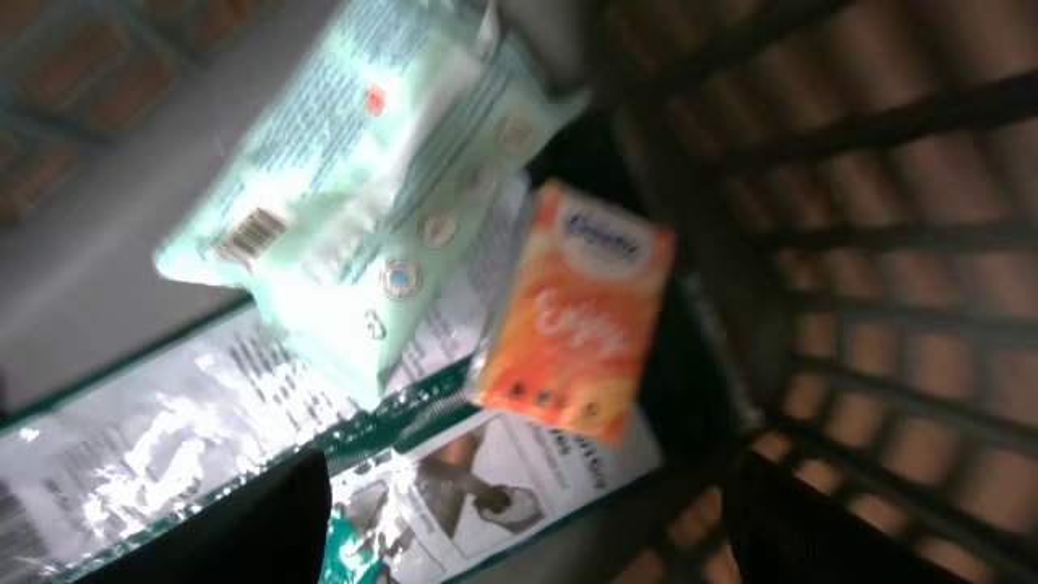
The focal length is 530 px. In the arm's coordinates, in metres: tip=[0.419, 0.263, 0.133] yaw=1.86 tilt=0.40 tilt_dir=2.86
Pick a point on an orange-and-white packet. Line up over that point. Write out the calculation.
Orange-and-white packet: pixel (560, 375)
Going straight down, the gripper lands at: (470, 377)
Error right in the image ~ 0.027 m
Error up in the image ~ 0.000 m
Image right, in the arm's axes = (cos(yaw), sin(yaw)) = (cos(1.86), sin(1.86)) = (-0.285, 0.958)
Image up, in the arm's axes = (-sin(yaw), cos(yaw)) = (-0.958, -0.285)
Move = error right * image right + error up * image up = 0.027 * (-0.285, 0.958) + 0.000 * (-0.958, -0.285) = (-0.008, 0.026) m
Goal = tip + move = (0.419, 0.263) + (-0.008, 0.026) = (0.411, 0.289) m
Distance to move = sqrt((-0.008)**2 + 0.026**2) = 0.027 m
Lined up before the move (within 0.02 m)? 0.027 >= 0.02, so no
